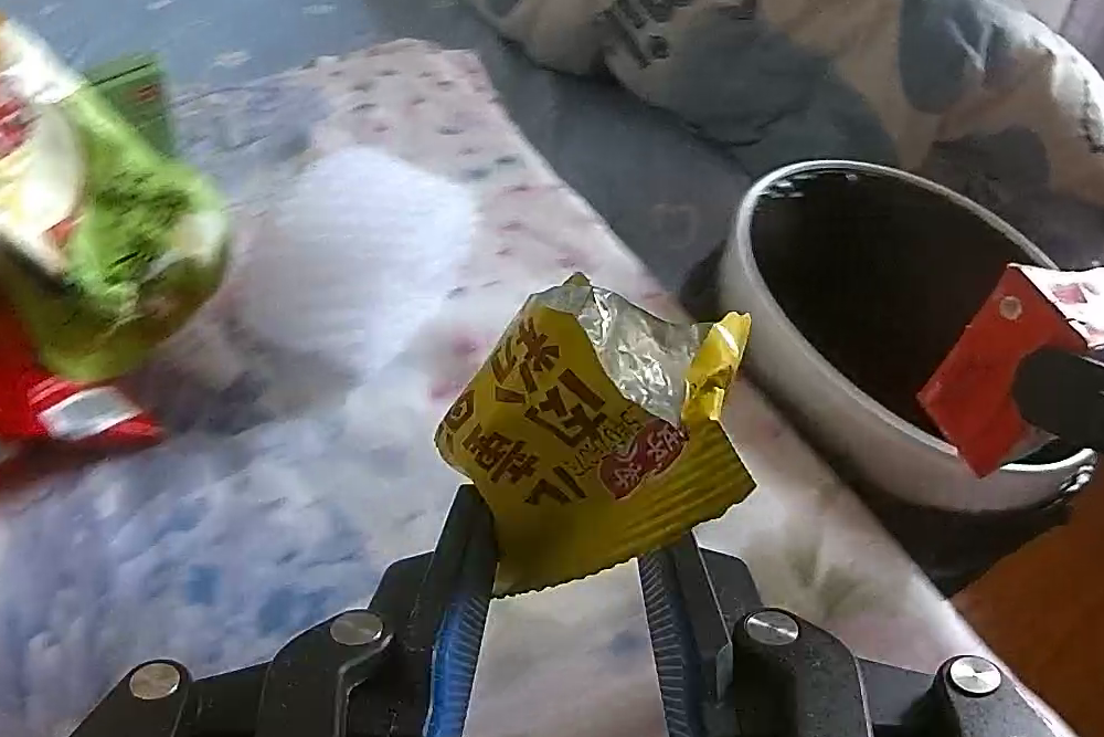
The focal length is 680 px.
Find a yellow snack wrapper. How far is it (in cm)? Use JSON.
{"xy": [595, 449], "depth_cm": 9.3}
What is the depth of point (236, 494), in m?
0.181
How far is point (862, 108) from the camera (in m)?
0.434
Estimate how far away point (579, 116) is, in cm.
49.9
